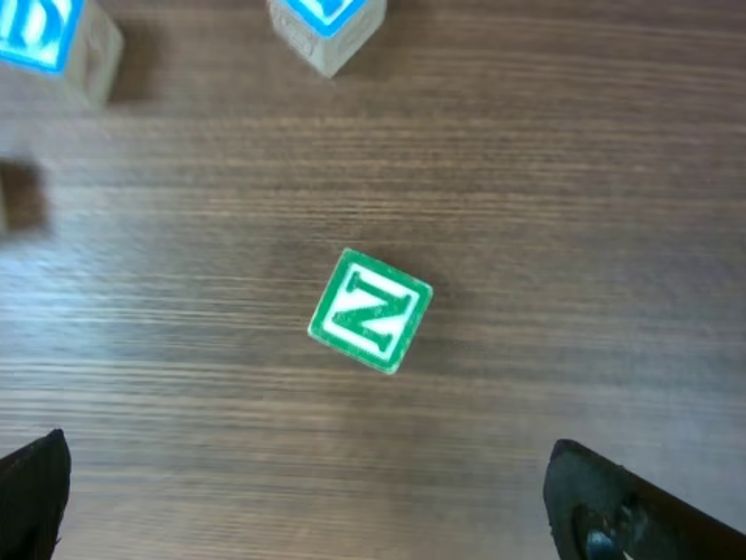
[request] For someone facing the camera, would it be right to tell them the green-lettered cube at (x=376, y=301) is on their right compared to the blue-edged cube at (x=55, y=38)?
[reply] no
[request] If the blue-edged cube at (x=55, y=38) were moved to the other side of the green-lettered cube at (x=376, y=301), which way would it travel in the picture, right or left?
[reply] right
